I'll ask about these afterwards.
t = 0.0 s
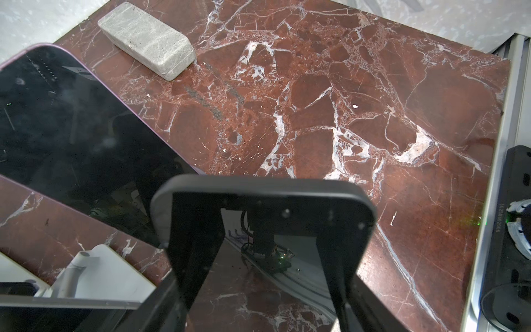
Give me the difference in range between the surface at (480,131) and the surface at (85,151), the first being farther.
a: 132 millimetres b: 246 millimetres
a: 132 millimetres
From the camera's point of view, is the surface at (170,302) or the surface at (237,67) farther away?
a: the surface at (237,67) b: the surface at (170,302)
a: the surface at (237,67)
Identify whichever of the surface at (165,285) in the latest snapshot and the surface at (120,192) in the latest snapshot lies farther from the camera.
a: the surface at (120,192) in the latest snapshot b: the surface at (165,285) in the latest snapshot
a: the surface at (120,192) in the latest snapshot
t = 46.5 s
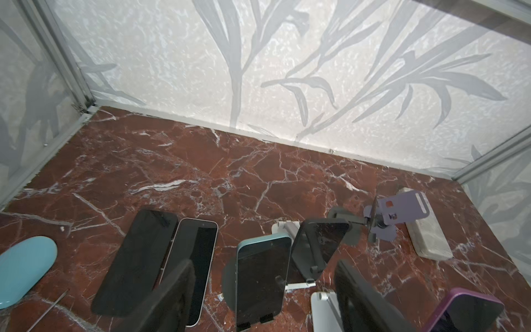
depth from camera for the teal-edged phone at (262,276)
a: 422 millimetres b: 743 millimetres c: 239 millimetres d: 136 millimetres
c: 239 millimetres
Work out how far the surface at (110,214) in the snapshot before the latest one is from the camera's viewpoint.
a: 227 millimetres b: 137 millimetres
b: 137 millimetres
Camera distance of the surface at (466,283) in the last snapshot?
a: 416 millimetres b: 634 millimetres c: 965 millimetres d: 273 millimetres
a: 416 millimetres
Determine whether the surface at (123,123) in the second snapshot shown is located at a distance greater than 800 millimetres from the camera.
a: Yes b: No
b: No
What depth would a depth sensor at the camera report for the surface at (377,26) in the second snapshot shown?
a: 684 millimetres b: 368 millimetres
b: 368 millimetres
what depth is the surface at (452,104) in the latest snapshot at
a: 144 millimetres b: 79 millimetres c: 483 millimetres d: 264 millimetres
c: 483 millimetres
